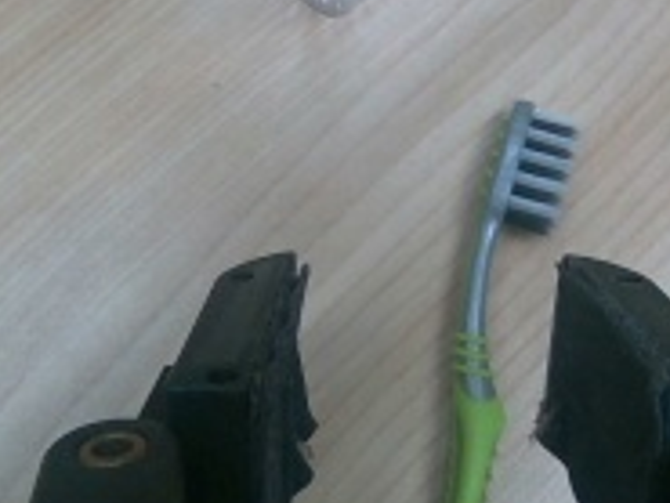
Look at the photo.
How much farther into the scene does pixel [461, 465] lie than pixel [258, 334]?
approximately 3.1 inches

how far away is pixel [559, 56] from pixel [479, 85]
approximately 0.8 inches

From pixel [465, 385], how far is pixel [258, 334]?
approximately 3.7 inches

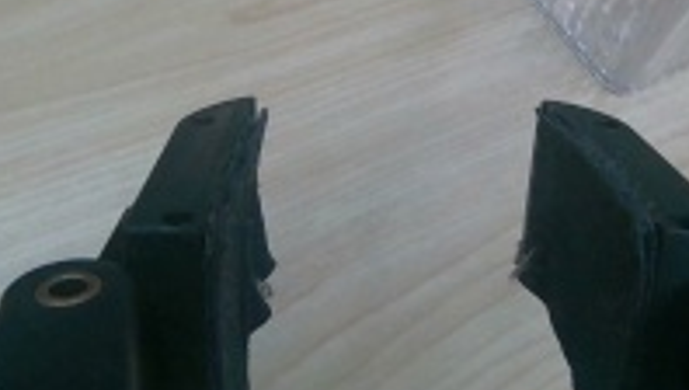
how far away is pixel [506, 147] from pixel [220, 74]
approximately 3.6 inches

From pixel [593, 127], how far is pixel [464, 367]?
approximately 4.5 inches

